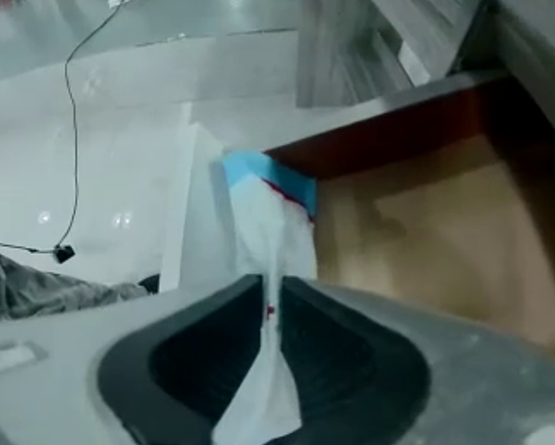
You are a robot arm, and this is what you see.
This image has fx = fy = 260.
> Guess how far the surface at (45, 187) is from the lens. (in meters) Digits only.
0.946
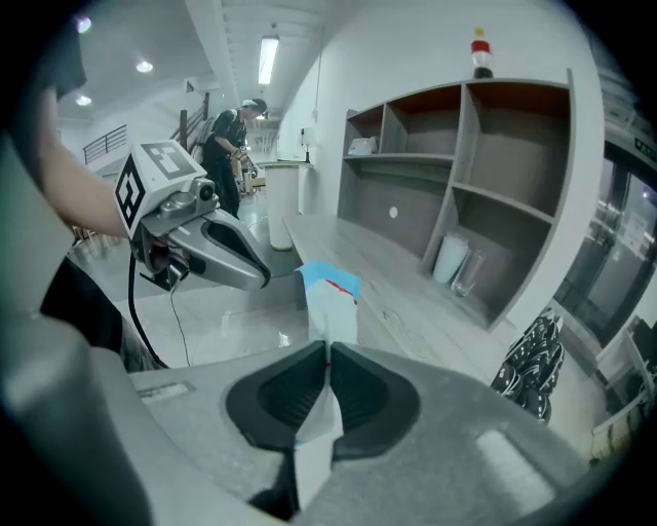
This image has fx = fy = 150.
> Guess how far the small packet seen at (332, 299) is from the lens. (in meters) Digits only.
0.122
